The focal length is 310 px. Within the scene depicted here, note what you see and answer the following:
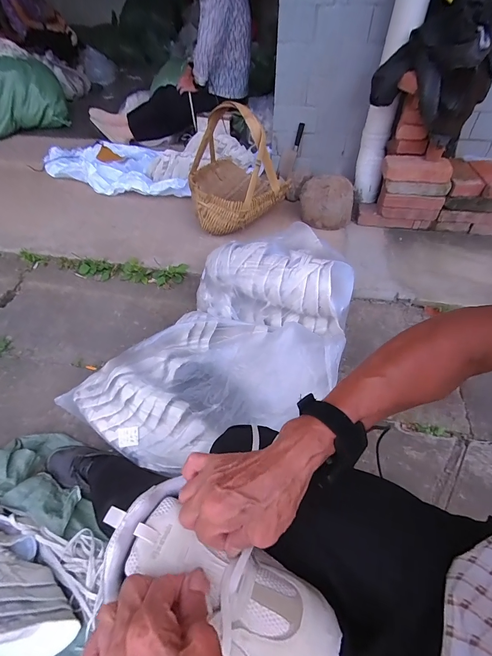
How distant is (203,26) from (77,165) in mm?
940

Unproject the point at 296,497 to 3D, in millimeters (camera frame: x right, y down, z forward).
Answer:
(44, 147, 267)

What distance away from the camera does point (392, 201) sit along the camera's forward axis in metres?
1.314

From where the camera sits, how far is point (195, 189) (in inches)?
51.07

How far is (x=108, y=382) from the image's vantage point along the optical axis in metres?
0.762

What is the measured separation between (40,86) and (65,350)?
84.22 inches

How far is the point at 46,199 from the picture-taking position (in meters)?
1.712

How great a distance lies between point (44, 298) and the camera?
119.3 cm

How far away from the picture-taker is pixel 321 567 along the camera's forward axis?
34.1cm

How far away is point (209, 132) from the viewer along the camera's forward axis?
4.146ft

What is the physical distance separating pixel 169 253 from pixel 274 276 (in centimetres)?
60.7

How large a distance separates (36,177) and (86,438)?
168.4 centimetres

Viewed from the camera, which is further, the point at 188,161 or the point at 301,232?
the point at 188,161

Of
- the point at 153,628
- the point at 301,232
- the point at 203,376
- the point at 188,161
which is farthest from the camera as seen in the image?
the point at 188,161

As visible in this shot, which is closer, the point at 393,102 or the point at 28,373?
the point at 28,373

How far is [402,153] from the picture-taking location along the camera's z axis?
1259 mm

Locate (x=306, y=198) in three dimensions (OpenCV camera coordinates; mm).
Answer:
(264, -567, 1348)

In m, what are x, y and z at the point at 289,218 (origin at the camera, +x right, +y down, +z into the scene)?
(0.220, -0.555, 1.566)

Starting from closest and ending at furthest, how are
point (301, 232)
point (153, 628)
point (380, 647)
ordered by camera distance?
point (153, 628) < point (380, 647) < point (301, 232)

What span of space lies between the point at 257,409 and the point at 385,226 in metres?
1.146

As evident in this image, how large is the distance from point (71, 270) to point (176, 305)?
49.9cm

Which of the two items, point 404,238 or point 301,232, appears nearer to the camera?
point 301,232

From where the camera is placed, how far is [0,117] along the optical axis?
2030mm
